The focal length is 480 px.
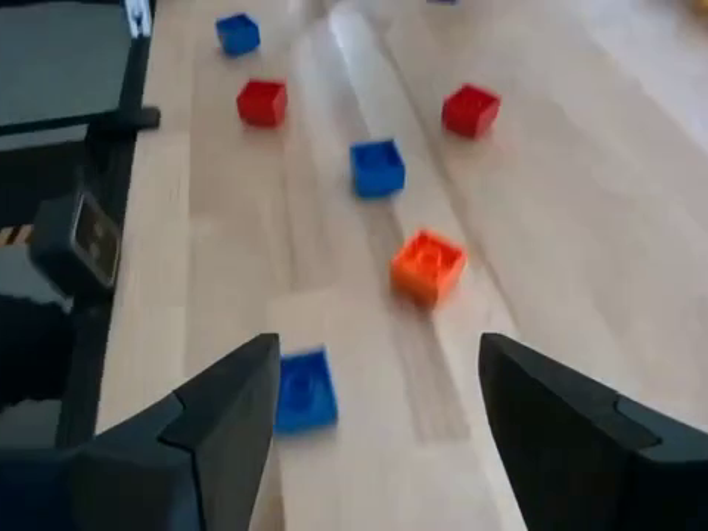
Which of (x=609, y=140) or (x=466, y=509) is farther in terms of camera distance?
(x=609, y=140)

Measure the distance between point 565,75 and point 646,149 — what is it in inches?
4.14

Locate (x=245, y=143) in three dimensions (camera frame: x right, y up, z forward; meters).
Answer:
(-0.086, 0.096, 0.374)

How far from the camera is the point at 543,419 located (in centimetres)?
7.9

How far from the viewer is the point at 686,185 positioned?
0.338 metres

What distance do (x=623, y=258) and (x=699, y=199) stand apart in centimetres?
8.4

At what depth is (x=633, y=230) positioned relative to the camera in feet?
1.026

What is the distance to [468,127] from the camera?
0.365 meters

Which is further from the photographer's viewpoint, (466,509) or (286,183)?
(286,183)

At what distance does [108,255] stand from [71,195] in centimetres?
4.1

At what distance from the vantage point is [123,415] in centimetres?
24.1

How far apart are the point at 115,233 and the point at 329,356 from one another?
6.24 inches

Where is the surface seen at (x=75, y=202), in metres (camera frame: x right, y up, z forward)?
(-0.156, 0.035, 0.261)

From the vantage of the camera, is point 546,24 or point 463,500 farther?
point 546,24

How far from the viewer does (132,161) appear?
0.365 metres

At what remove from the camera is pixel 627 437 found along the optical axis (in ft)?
0.205

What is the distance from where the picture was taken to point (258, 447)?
8.7cm
